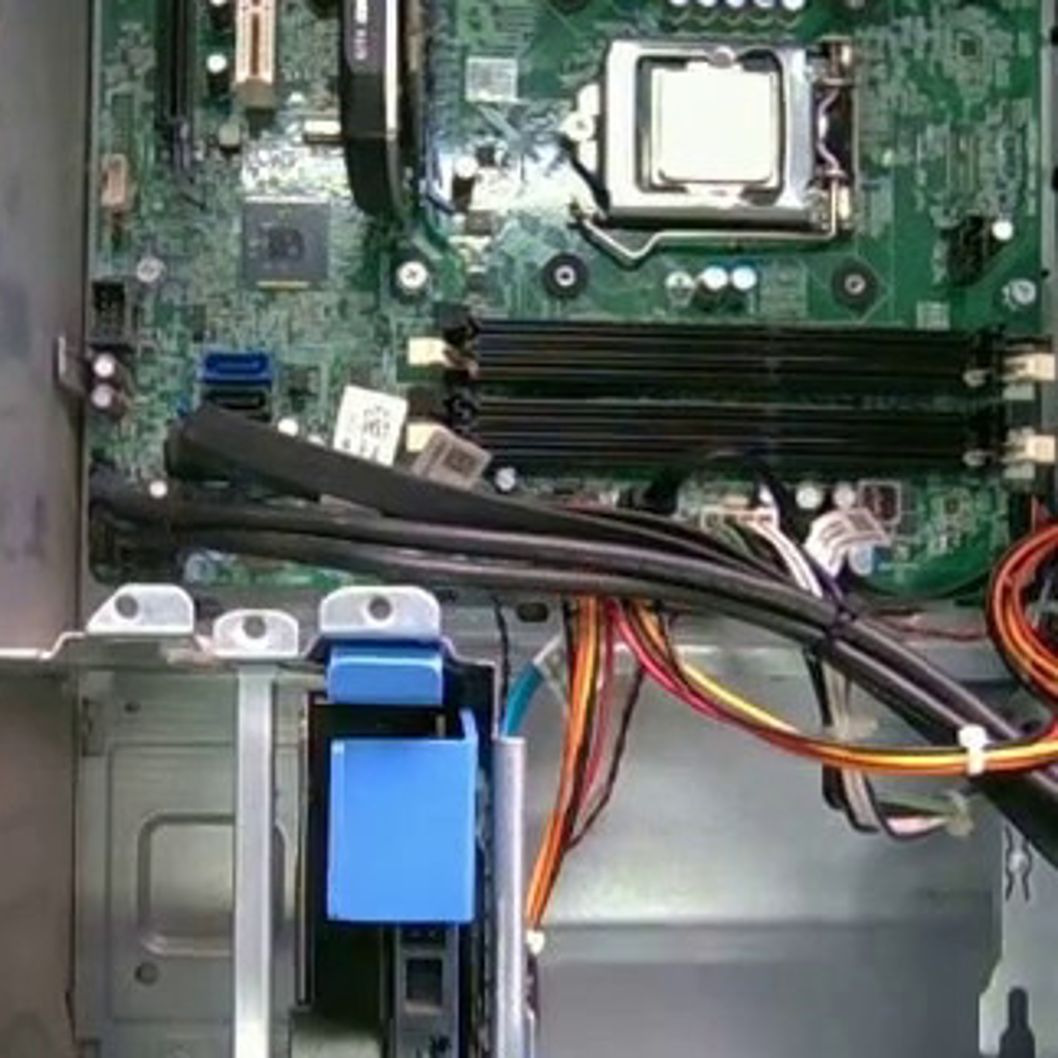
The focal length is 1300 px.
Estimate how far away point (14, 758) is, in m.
0.281
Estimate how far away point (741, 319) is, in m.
0.330
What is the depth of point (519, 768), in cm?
19.8
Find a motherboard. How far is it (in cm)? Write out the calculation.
Position in the image: (610, 185)
Edge pixels: (92, 213), (1042, 232)
Size in the image = sqrt((1042 - 92)^2 + (232 - 213)^2) = 950 px
Real size: about 24.4 cm
Depth = focal length * real size / size in the image = 1300 * 24.4 / 950 = 33.4 cm
